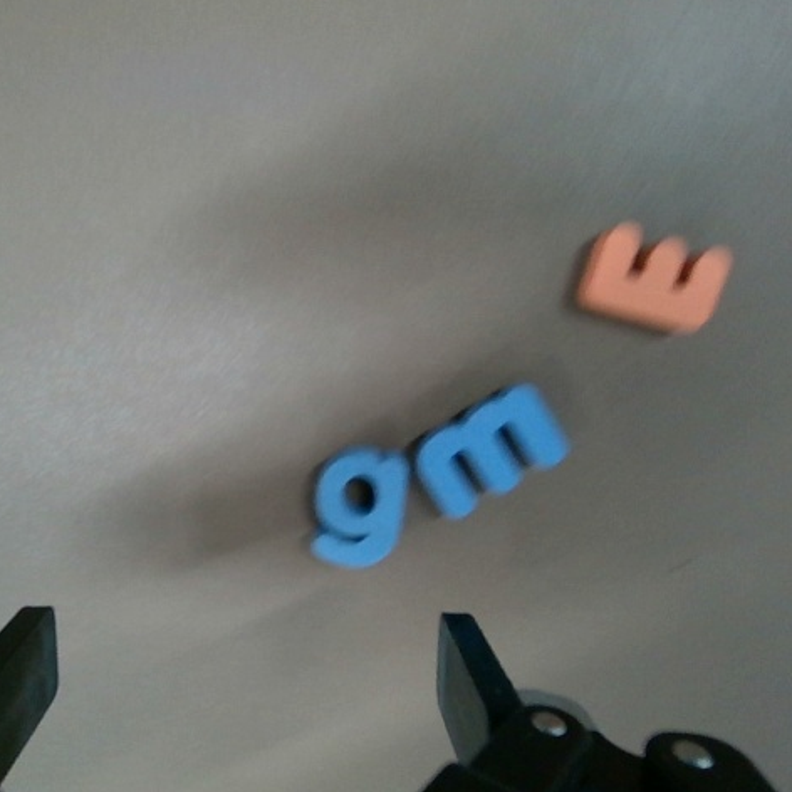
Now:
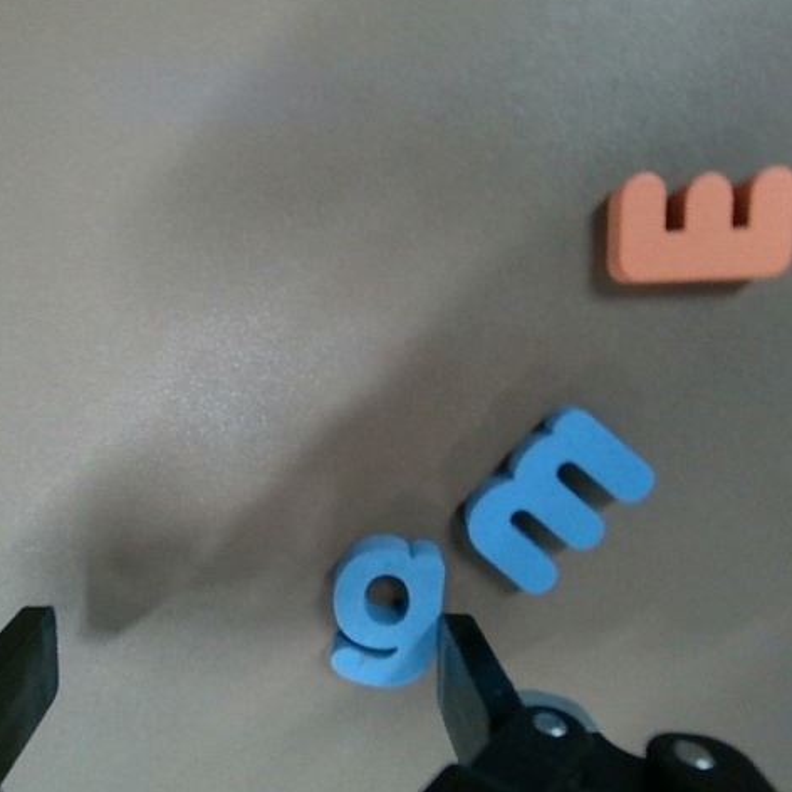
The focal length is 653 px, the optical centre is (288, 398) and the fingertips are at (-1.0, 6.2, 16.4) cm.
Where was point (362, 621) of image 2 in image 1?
[339, 512]
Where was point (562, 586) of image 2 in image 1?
[476, 518]
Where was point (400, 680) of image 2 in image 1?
[367, 561]
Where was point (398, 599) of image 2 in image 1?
[366, 499]
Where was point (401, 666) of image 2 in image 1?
[368, 551]
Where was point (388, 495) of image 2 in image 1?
[372, 415]
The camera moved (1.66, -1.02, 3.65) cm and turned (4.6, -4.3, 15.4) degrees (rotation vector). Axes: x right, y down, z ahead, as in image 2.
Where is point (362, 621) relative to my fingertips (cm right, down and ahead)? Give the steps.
Same point in image 1: (339, 512)
Lens distortion: small
With the camera's turn undone = (339, 512) rotated by (-4.6, 4.3, -15.4) degrees = (426, 543)
Shift in y = 543 − 621 = -78 px
Pixels from centre = 543 − 398 = 145 px
Depth = (focal length × move down − pixels from centre × move ahead) / shift = (653 × (-1.02) − 145 × 3.65) / (-78) = (-666.06 − 529.25) / (-78) = -1195.31 / (-78) = 15.3 cm
Right of the camera = (x − centre x) × depth / focal length = (362 − 288) × 15.3 / 653 = 1.7 cm
Down from the camera = (y − centre y) × depth / focal length = (621 − 398) × 15.3 / 653 = 5.2 cm
From the fingertips = (right, down, depth) − fingertips = (1.7, 5.2, 15.3) − (-1.0, 6.2, 16.4) = (2.7, -1.0, -1.1) cm
If I closed now, would that point be between the fingertips? maybe
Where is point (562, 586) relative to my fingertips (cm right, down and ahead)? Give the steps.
Same point in image 1: (476, 518)
Lens distortion: small
With the camera's turn undone = (476, 518) rotated by (-4.6, 4.3, -15.4) degrees = (567, 513)
Shift in y = 513 − 586 = -73 px
Pixels from centre = 513 − 398 = 115 px
Depth = (focal length × move down − pixels from centre × move ahead) / shift = (653 × (-1.02) − 115 × 3.65) / (-73) = (-666.06 − 419.75) / (-73) = -1085.81 / (-73) = 14.9 cm
Right of the camera = (x − centre x) × depth / focal length = (562 − 288) × 14.9 / 653 = 6.3 cm
Down from the camera = (y − centre y) × depth / focal length = (586 − 398) × 14.9 / 653 = 4.3 cm
From the fingertips = (right, down, depth) − fingertips = (6.3, 4.3, 14.9) − (-1.0, 6.2, 16.4) = (7.3, -1.9, -1.5) cm
If I closed now, would that point be between the fingertips? no
